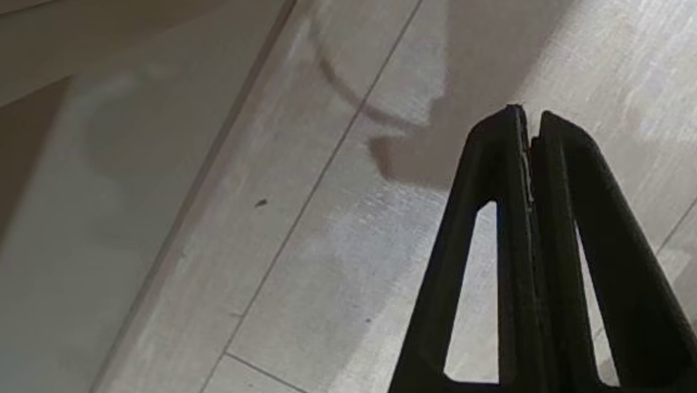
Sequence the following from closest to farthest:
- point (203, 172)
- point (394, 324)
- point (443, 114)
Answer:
point (203, 172) → point (443, 114) → point (394, 324)

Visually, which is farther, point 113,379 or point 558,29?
point 113,379

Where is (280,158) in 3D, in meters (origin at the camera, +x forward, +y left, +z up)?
(0.488, 0.038, 0.023)

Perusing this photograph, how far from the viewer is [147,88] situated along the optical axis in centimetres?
40.0

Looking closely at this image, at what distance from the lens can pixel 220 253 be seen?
517mm

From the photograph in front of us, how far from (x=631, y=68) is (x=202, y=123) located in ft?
0.759

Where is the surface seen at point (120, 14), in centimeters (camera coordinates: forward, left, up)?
(16.3, 4.3, 3.5)

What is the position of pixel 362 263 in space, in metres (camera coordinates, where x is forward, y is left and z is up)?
(0.506, -0.011, -0.040)

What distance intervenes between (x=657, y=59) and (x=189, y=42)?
0.248 m

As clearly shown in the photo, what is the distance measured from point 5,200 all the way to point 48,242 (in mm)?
30

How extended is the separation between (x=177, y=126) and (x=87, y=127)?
45mm

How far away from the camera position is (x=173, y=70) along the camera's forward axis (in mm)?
395

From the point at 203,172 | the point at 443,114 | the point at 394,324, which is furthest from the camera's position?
the point at 394,324

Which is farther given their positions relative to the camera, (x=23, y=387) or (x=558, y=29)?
(x=23, y=387)

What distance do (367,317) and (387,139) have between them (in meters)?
0.119

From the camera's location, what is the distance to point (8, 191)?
1.419ft

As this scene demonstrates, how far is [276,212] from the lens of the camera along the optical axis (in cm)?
50.1

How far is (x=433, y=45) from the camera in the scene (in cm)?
44.9

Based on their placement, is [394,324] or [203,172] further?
[394,324]

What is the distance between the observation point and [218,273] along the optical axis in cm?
52.3

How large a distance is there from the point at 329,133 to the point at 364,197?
44 millimetres

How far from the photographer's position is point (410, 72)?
1.497 feet

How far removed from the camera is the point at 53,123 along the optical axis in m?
0.414
